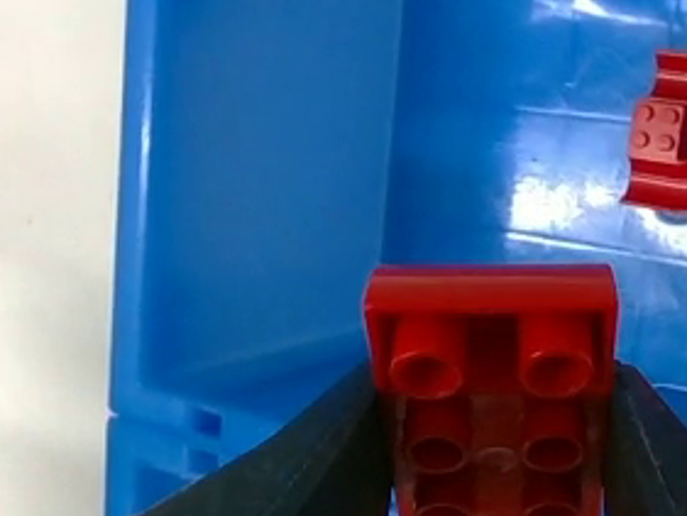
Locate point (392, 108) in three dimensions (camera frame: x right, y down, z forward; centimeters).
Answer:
(1.8, -5.3, 34.6)

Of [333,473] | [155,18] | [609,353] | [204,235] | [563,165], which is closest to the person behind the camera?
[333,473]

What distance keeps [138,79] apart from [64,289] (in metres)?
0.219

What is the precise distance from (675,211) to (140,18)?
0.158 metres

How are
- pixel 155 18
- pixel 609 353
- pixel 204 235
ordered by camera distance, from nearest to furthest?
pixel 609 353 < pixel 155 18 < pixel 204 235

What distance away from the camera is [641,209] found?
0.295 meters

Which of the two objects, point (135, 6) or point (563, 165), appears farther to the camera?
point (563, 165)

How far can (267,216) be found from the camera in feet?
0.994

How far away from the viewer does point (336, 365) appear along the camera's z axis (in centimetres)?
32.3

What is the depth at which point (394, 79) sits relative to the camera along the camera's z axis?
345 millimetres

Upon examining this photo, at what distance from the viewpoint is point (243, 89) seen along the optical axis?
0.287m

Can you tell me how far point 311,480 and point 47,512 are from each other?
42.2cm

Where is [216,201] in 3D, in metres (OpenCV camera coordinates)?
(-0.035, -0.016, 0.287)

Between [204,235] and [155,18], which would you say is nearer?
[155,18]

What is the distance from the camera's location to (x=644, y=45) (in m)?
0.290

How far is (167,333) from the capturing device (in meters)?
0.280

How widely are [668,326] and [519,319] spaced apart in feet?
0.605

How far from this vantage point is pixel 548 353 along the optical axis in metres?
0.121

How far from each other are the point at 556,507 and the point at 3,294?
399 mm

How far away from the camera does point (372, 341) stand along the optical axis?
5.19 inches

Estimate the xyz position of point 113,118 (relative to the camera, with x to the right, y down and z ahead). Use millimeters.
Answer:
(-96, -60, 438)

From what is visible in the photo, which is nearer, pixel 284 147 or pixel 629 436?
pixel 629 436

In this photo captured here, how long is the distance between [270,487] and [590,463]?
0.192ft
